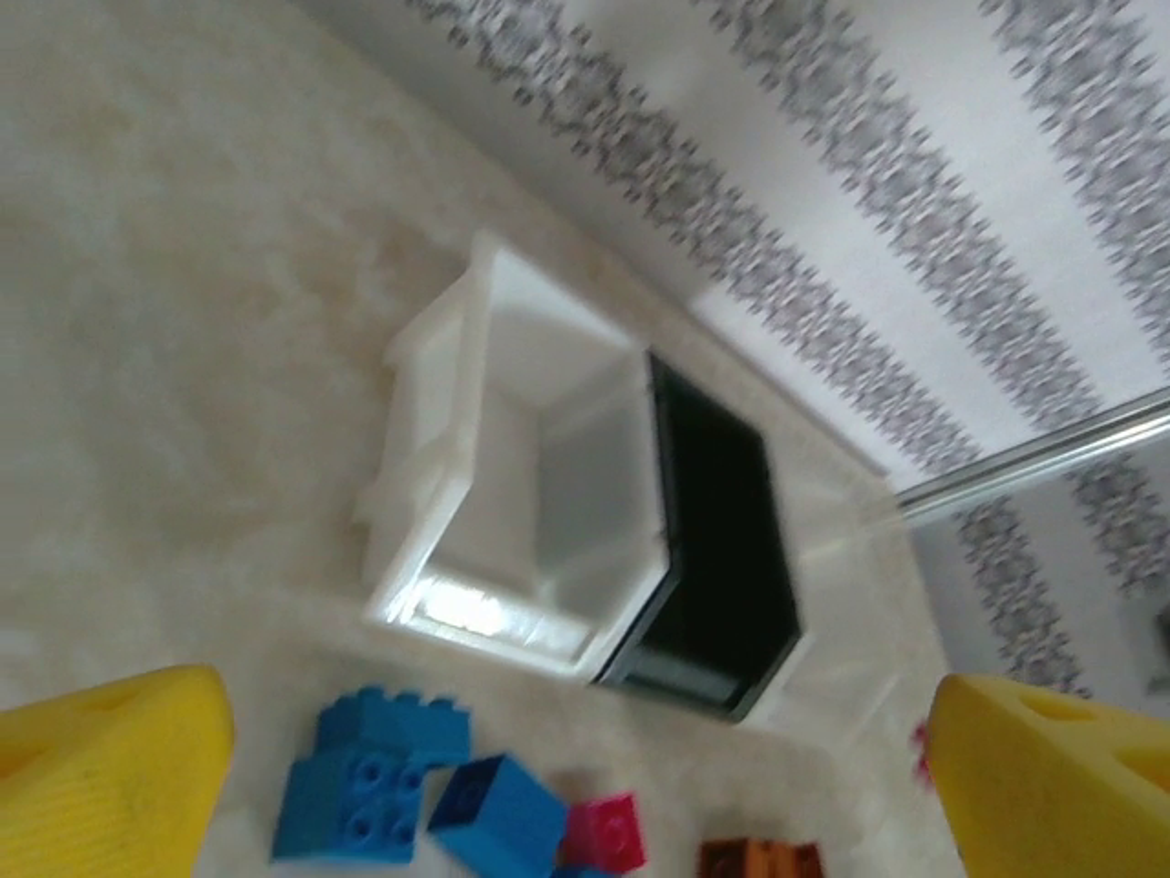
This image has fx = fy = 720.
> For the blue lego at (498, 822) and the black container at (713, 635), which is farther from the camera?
The farther one is the black container.
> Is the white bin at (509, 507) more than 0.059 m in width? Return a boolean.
true
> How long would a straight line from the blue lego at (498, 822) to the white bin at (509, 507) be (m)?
~0.16 m
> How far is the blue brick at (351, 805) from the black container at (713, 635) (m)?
That's roughly 0.21 m.
